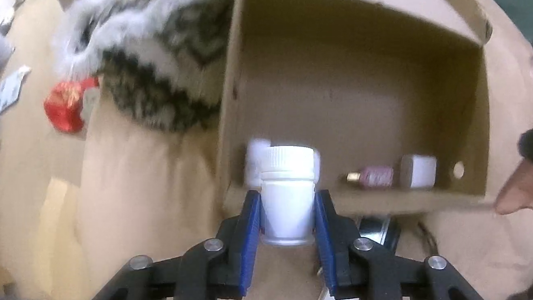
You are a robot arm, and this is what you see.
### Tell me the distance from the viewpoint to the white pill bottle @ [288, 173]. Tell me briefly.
In this image, the depth of the white pill bottle @ [288, 173] is roughly 11.2 cm.

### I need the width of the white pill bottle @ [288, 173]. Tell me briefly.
The true width of the white pill bottle @ [288, 173] is 2.5 cm.

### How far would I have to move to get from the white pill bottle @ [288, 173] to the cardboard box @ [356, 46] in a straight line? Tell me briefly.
The distance separating the white pill bottle @ [288, 173] and the cardboard box @ [356, 46] is roughly 24.1 cm.

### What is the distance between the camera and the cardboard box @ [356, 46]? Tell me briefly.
The z-distance from the camera to the cardboard box @ [356, 46] is 29.8 cm.

